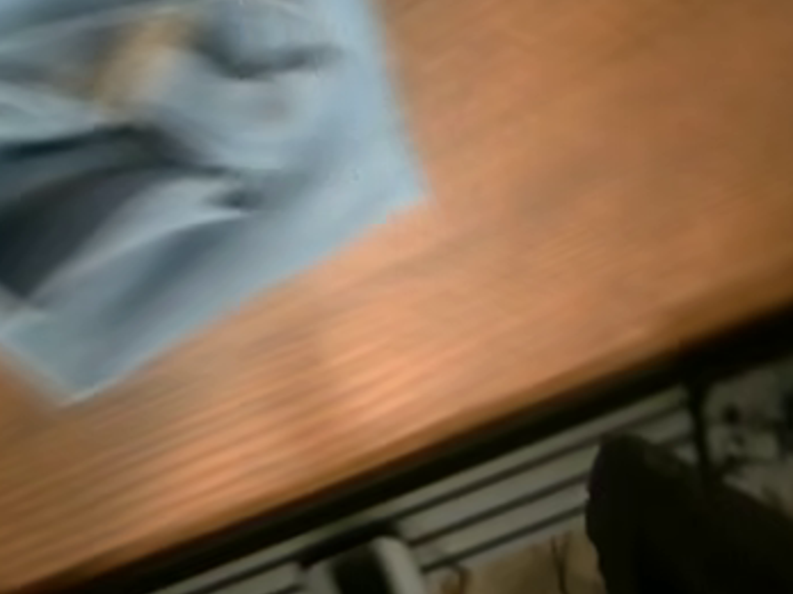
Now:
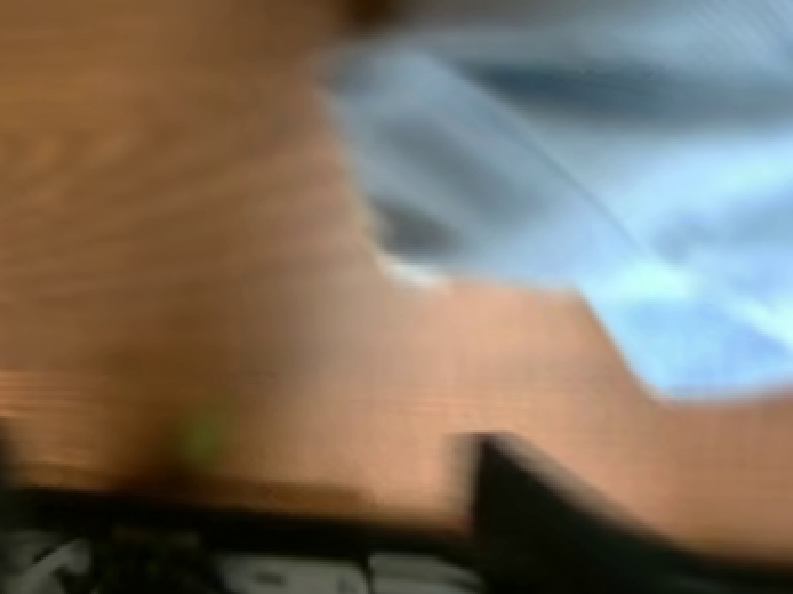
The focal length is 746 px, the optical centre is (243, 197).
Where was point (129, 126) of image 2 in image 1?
out of view
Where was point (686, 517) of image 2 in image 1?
[263, 477]
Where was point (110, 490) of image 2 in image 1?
out of view
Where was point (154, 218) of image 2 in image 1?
out of view
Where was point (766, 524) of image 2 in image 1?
[326, 453]
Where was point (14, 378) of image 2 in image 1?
out of view
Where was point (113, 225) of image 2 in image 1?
out of view
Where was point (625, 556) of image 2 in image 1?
on the gripper
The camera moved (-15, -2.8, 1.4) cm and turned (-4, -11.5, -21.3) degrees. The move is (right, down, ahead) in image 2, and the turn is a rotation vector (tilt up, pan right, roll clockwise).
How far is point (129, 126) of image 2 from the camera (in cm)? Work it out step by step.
Same point in image 1: out of view, so can't triangulate
Estimated depth ≈ 27.0 cm
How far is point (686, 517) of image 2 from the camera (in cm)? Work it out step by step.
Same point in image 1: (263, 477)
Lens distortion: small
Corrected for the turn = (263, 477) rotated by (4, 11.5, 21.3) degrees = (316, 439)
Shift in x = 316 - 686 = -370 px
Pixels from centre = 316 - 243 = 73 px
Depth = (focal length × move right - pixels from centre × move ahead) / shift = (746 × (-15) - 73 × 1.4) / (-370) = (-11190 - 102.2) / (-370) = -11292.2 / (-370) = 30.5 cm
